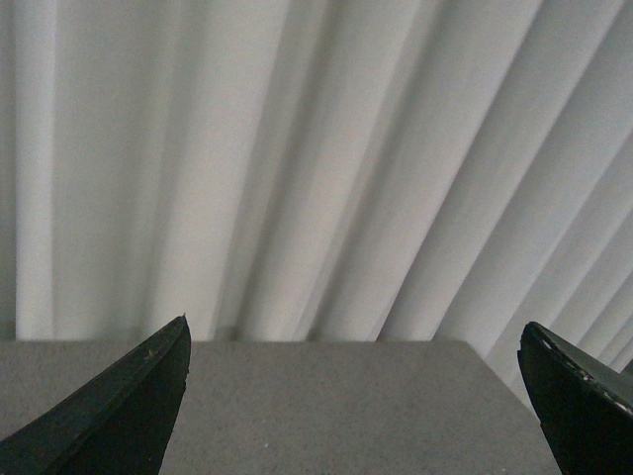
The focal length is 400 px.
The point at [371, 201] appears at a camera distance of 0.566 m.
Relative to the camera, the point at [112, 160] sits at a depth of 0.421 m.
The point at [112, 160] and the point at [22, 349] are 0.258 m apart.
The camera sees the point at [406, 456] at a depth of 0.498 m.
